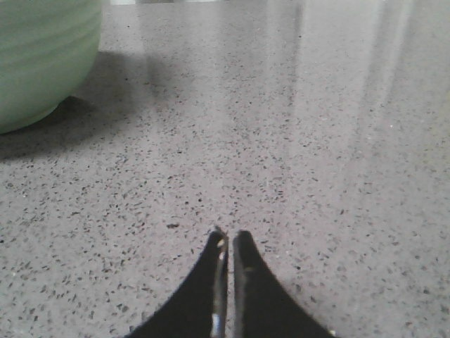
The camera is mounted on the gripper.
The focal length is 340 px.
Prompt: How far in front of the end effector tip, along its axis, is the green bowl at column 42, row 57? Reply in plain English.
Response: The green bowl at column 42, row 57: 11.8 cm.

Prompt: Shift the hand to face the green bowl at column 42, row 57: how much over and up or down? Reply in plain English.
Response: It needs 10.9 cm left and 5.6 cm up.

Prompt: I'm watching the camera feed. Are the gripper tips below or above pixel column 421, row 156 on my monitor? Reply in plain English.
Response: In the photo, the gripper tips are below pixel column 421, row 156.

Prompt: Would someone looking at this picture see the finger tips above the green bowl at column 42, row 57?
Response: No.

